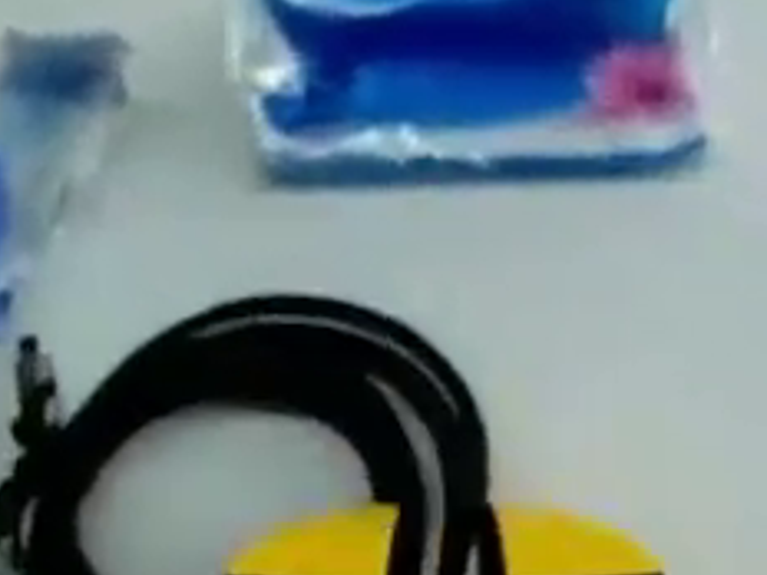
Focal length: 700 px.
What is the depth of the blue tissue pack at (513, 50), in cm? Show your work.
True size ≈ 13.7 cm
Edges: (236, 69), (698, 39)
Size in pixels = √((698 − 236)² + (69 − 39)²) = 463 px
Distance from the camera = focal length × true size / size in pixels = 700 × 13.7 / 463 = 20.7 cm
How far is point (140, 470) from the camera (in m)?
0.147
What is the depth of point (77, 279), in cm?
18.8
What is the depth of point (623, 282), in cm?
15.6
